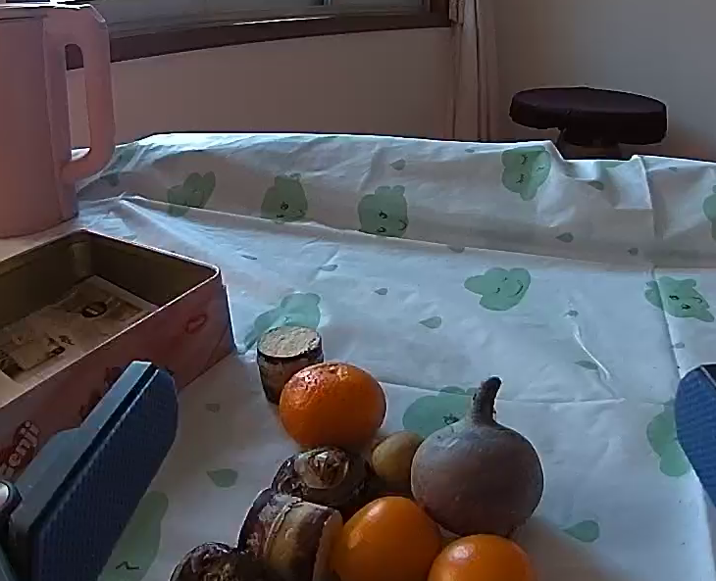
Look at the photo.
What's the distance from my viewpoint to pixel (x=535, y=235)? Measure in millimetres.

Approx. 457 mm

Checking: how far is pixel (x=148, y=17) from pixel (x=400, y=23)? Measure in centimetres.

Approx. 105.7 cm

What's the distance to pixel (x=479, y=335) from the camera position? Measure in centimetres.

Approx. 35.1 cm

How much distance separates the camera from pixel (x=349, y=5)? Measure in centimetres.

Approx. 196.0 cm

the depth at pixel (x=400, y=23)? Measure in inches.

Approx. 82.0 in

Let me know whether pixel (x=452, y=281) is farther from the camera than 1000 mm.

No

